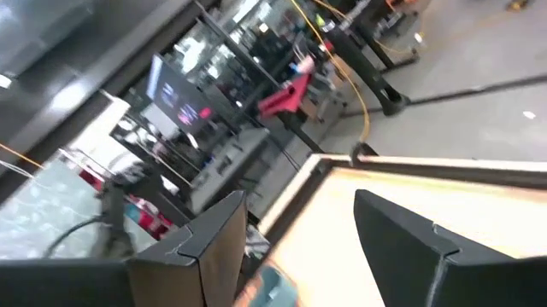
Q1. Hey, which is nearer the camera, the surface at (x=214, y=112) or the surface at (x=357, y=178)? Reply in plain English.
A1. Checking the surface at (x=214, y=112) against the surface at (x=357, y=178), the one with less depth is the surface at (x=357, y=178).

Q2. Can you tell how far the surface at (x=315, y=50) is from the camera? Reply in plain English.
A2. The camera is separated from the surface at (x=315, y=50) by 280 cm.

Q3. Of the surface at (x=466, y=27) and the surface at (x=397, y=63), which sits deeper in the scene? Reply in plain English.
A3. When the surface at (x=466, y=27) and the surface at (x=397, y=63) are compared by camera distance, the farther is the surface at (x=397, y=63).

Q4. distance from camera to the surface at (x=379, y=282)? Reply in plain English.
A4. From where the picture was taken, the surface at (x=379, y=282) is about 9 cm away.

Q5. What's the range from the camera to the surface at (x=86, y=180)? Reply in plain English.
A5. The surface at (x=86, y=180) sits 206 cm from the camera.

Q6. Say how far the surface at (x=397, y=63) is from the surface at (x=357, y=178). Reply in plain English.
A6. Measured point to point, the surface at (x=397, y=63) and the surface at (x=357, y=178) are 303 cm apart.

